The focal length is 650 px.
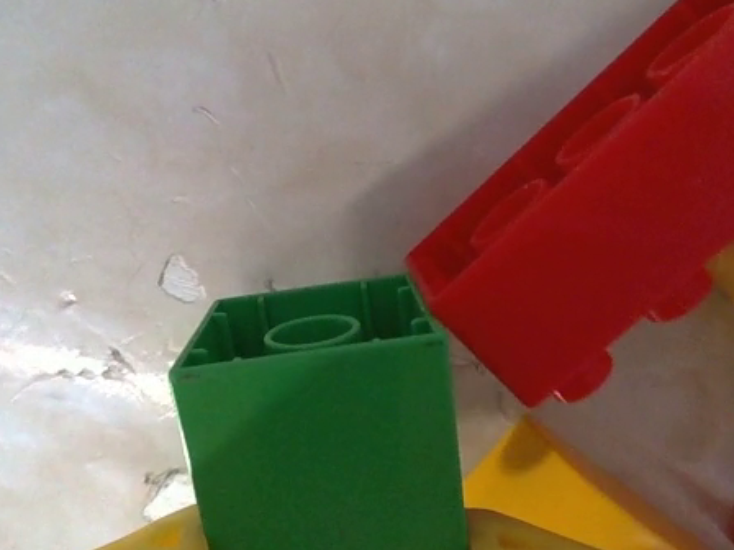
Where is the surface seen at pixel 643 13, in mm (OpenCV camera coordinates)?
(42, -40, 101)

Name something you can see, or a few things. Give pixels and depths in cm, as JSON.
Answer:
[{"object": "pale table", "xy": [4, 149], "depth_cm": 10.1}, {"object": "long red plastic brick", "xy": [643, 211], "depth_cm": 7.6}, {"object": "small square green plastic brick", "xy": [323, 457], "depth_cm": 7.6}]

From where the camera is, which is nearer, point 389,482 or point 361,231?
point 389,482

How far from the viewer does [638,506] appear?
110mm

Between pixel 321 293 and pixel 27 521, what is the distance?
0.07 meters

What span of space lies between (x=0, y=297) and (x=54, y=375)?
16 mm

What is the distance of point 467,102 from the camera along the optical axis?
10.3 cm

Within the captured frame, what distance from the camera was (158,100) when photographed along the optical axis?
10.1cm

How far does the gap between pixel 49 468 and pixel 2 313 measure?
30 mm

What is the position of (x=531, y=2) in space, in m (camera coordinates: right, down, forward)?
(0.025, -0.041, 0.100)

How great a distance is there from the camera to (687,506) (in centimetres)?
11.9

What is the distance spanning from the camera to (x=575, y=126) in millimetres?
98

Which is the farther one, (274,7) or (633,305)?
(274,7)

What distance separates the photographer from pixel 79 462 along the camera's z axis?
0.11m

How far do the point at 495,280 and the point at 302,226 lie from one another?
0.04 meters

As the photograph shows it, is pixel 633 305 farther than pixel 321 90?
No

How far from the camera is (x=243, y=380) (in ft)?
0.24

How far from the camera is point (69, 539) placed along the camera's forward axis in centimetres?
11.6
